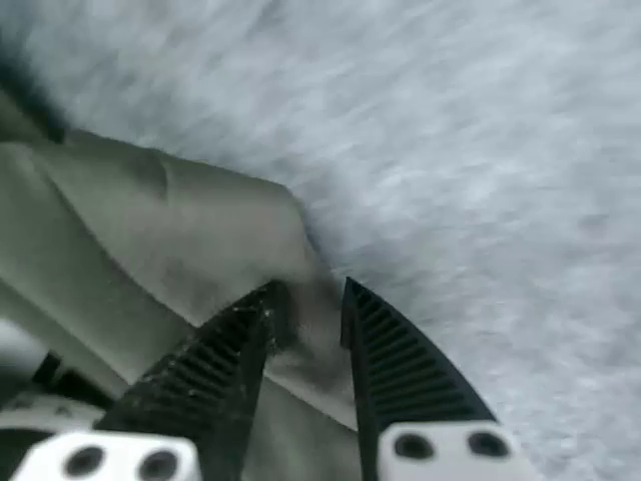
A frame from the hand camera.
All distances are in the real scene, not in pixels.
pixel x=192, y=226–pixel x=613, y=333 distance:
13 centimeters
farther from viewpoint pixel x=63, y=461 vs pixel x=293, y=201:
pixel x=293, y=201
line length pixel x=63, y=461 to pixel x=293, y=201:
7 centimeters
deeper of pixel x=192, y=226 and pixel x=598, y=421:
pixel x=598, y=421
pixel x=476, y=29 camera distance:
10 centimeters
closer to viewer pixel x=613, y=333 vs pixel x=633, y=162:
pixel x=633, y=162
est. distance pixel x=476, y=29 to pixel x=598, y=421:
14 centimeters
